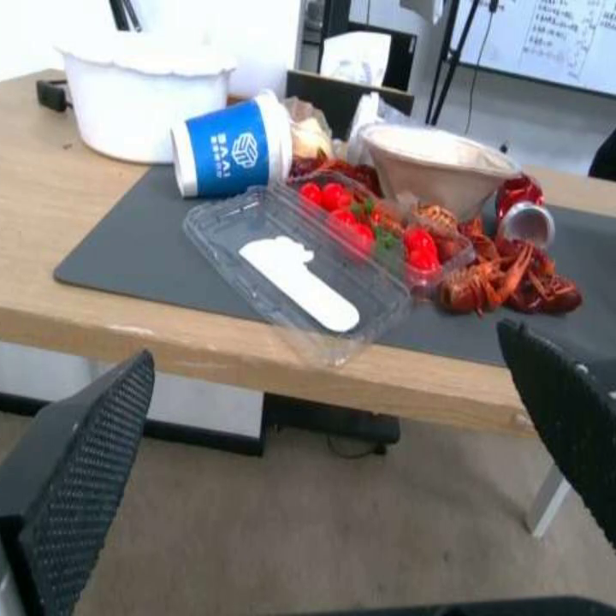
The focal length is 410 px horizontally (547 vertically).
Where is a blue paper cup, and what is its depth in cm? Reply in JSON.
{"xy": [229, 146], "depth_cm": 42.2}
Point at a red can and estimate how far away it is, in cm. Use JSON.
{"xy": [524, 213], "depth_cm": 42.4}
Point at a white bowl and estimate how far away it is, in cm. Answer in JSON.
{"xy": [142, 94], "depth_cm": 45.0}
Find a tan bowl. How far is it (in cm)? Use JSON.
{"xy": [437, 166], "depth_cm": 43.3}
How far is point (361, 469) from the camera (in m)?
1.21
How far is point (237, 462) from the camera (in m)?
1.16
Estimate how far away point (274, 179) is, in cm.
44.5
